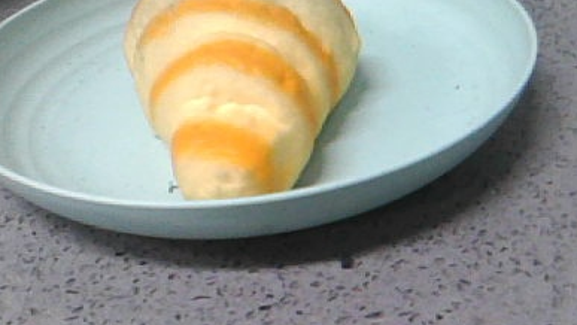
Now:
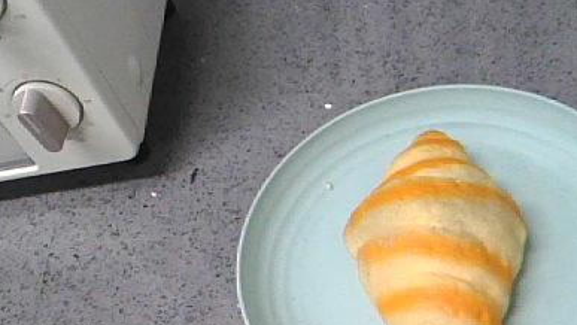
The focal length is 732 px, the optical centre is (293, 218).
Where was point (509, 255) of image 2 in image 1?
[333, 45]
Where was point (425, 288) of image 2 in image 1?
[211, 47]
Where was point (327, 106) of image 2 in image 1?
out of view
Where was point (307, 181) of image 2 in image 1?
[101, 27]
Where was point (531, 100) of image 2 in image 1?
out of view
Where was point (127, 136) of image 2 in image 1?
out of view
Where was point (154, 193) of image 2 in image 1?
out of view
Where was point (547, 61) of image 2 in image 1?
out of view
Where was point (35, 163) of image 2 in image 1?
out of view
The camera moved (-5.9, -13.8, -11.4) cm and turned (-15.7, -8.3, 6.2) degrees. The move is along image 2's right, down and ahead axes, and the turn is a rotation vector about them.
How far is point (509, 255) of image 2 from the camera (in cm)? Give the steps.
Match in image 1: (333, 45)
Lens distortion: small
Without the rotation = (333, 45) rotated by (15.7, 8.3, -6.2) degrees = (419, -203)
Shift in y = -203 - 255 = -458 px
Pixels from centre = -203 - 218 = -421 px
Depth = (focal length * move down - pixels from centre * move ahead) / shift = (732 * (-13.8) - (-421) * (-11.4)) / (-458) = (-10101.6 - 4799.4) / (-458) = -14901 / (-458) = 32.5 cm
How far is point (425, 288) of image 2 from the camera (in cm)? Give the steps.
Match in image 1: (211, 47)
Lens distortion: small
Without the rotation = (211, 47) rotated by (15.7, 8.3, -6.2) degrees = (283, -177)
Shift in y = -177 - 288 = -465 px
Pixels from centre = -177 - 218 = -395 px
Depth = (focal length * move down - pixels from centre * move ahead) / shift = (732 * (-13.8) - (-395) * (-11.4)) / (-465) = (-10101.6 - 4503) / (-465) = -14604.6 / (-465) = 31.4 cm
